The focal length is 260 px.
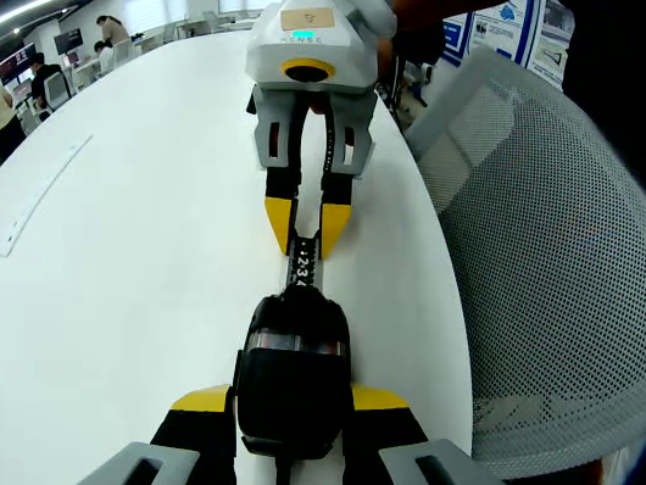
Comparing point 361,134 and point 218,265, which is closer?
point 361,134

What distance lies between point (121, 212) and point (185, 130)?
17.3 centimetres

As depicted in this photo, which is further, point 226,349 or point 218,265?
point 218,265

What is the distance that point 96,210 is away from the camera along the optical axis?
8.84 inches

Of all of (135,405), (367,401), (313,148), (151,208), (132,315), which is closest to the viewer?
(367,401)

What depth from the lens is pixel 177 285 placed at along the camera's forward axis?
0.609 feet

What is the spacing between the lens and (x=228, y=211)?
238 millimetres

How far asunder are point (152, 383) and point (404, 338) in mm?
192

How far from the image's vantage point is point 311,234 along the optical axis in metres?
0.23

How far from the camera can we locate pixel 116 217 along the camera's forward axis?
221 millimetres

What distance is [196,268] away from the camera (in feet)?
0.65

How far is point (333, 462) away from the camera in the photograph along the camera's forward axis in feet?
0.41

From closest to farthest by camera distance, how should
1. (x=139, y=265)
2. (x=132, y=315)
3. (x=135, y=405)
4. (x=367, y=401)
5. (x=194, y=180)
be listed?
1. (x=367, y=401)
2. (x=135, y=405)
3. (x=132, y=315)
4. (x=139, y=265)
5. (x=194, y=180)

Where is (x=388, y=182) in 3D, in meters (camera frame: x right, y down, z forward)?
(0.076, -0.071, 0.291)

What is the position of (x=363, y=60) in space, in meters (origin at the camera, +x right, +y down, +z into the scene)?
(0.023, -0.095, 0.109)

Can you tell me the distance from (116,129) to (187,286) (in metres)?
0.42

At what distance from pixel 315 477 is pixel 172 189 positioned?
0.30 meters

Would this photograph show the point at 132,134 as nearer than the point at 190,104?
Yes

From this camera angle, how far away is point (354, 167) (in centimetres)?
18.0

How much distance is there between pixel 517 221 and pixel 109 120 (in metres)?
0.72

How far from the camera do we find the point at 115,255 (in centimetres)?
19.3

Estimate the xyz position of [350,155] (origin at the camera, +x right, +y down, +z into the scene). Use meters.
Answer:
(0.021, -0.064, 0.183)

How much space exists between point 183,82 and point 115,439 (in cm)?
70.6
